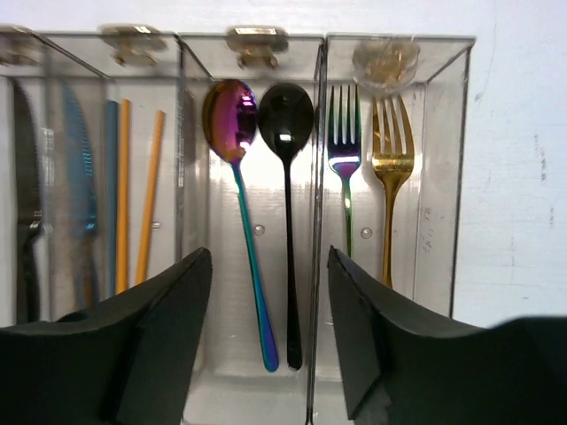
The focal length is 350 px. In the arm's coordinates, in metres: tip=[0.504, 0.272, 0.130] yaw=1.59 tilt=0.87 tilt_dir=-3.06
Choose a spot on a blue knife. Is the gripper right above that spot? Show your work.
Blue knife: at (80, 155)
Going straight down, the gripper lands at: (284, 238)
Gap right in the image ≈ -0.154 m
Gap up in the image ≈ 0.060 m
Image right, in the arm's axes = (cos(yaw), sin(yaw)) = (cos(1.59), sin(1.59)) = (-0.019, 1.000)
Image up, in the arm's axes = (-sin(yaw), cos(yaw)) = (-1.000, -0.019)
Move = gap right * image right + gap up * image up = -0.154 * (-0.019, 1.000) + 0.060 * (-1.000, -0.019) = (-0.057, -0.155) m
Goal = tip + move = (0.504, 0.272) + (-0.057, -0.155) = (0.447, 0.117) m
Length of the move = sqrt((-0.057)^2 + (-0.155)^2) = 0.165 m
Lined up (within 0.02 m)? 0.165 >= 0.02, so no
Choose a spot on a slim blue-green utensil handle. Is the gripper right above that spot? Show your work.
Slim blue-green utensil handle: at (270, 358)
Going straight down, the gripper lands at: (284, 238)
Gap right in the image ≈ -0.010 m
Gap up in the image ≈ -0.091 m
Image right, in the arm's axes = (cos(yaw), sin(yaw)) = (cos(1.59), sin(1.59)) = (-0.019, 1.000)
Image up, in the arm's axes = (-sin(yaw), cos(yaw)) = (-1.000, -0.019)
Move = gap right * image right + gap up * image up = -0.010 * (-0.019, 1.000) + (-0.091) * (-1.000, -0.019) = (0.091, -0.008) m
Goal = tip + move = (0.504, 0.272) + (0.091, -0.008) = (0.595, 0.264) m
Length of the move = sqrt(0.091^2 + (-0.008)^2) = 0.091 m
Lined up (within 0.02 m)? 0.091 >= 0.02, so no
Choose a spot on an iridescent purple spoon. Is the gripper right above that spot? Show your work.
Iridescent purple spoon: at (229, 106)
Going straight down, the gripper lands at: (284, 238)
Gap right in the image ≈ -0.037 m
Gap up in the image ≈ 0.091 m
Image right, in the arm's axes = (cos(yaw), sin(yaw)) = (cos(1.59), sin(1.59)) = (-0.019, 1.000)
Image up, in the arm's axes = (-sin(yaw), cos(yaw)) = (-1.000, -0.019)
Move = gap right * image right + gap up * image up = -0.037 * (-0.019, 1.000) + 0.091 * (-1.000, -0.019) = (-0.090, -0.039) m
Goal = tip + move = (0.504, 0.272) + (-0.090, -0.039) = (0.414, 0.233) m
Length of the move = sqrt((-0.090)^2 + (-0.039)^2) = 0.098 m
Lined up (within 0.02 m)? 0.098 >= 0.02, so no
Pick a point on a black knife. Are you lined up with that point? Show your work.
Black knife: at (28, 203)
Going straight down, the gripper lands at: (284, 238)
Gap right in the image ≈ -0.196 m
Gap up in the image ≈ 0.024 m
Image right, in the arm's axes = (cos(yaw), sin(yaw)) = (cos(1.59), sin(1.59)) = (-0.019, 1.000)
Image up, in the arm's axes = (-sin(yaw), cos(yaw)) = (-1.000, -0.019)
Move = gap right * image right + gap up * image up = -0.196 * (-0.019, 1.000) + 0.024 * (-1.000, -0.019) = (-0.020, -0.196) m
Goal = tip + move = (0.504, 0.272) + (-0.020, -0.196) = (0.484, 0.076) m
Length of the move = sqrt((-0.020)^2 + (-0.196)^2) = 0.197 m
Lined up (within 0.02 m)? 0.197 >= 0.02, so no
